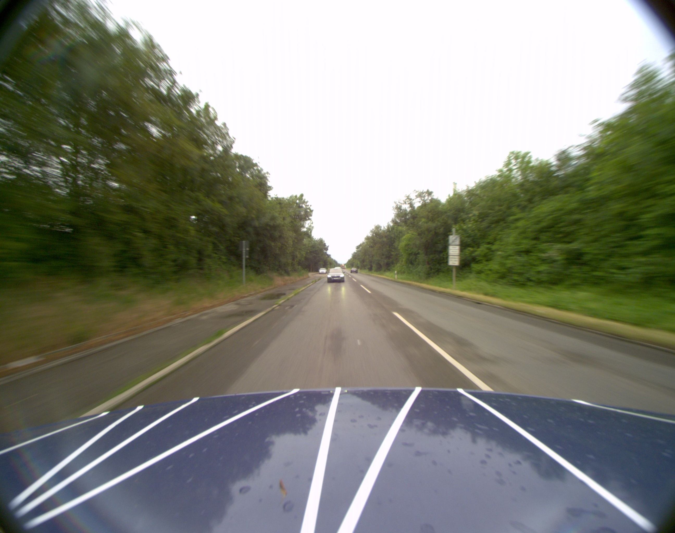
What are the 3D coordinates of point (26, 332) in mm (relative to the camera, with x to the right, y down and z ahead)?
(-5532, 1118, 4196)

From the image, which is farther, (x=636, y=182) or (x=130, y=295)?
(x=636, y=182)

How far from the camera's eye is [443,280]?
21.1m

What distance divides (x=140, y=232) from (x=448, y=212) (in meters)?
22.0

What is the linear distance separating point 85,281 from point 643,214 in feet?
58.4

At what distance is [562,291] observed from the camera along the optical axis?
10336 mm

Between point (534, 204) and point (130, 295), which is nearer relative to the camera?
point (130, 295)

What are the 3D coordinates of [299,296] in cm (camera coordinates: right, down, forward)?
(-236, 160, 1404)

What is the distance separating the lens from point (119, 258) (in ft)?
25.4

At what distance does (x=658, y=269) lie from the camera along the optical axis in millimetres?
7689

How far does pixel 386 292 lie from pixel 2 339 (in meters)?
14.4

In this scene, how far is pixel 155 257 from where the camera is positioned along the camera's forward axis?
905cm

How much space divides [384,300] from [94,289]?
10266mm

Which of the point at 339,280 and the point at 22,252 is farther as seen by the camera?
the point at 339,280

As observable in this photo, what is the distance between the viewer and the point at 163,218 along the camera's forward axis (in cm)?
913

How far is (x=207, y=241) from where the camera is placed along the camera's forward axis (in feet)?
38.8

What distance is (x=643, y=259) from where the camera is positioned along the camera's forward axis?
8461 millimetres

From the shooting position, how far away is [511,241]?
13741 mm

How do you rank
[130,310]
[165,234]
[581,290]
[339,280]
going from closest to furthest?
[130,310] < [165,234] < [581,290] < [339,280]

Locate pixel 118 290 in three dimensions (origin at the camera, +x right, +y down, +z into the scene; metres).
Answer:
(-6.63, 0.63, 7.12)

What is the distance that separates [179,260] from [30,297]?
15.6 feet

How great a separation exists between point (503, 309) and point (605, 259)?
205 inches

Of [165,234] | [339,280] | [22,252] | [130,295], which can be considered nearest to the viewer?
[22,252]
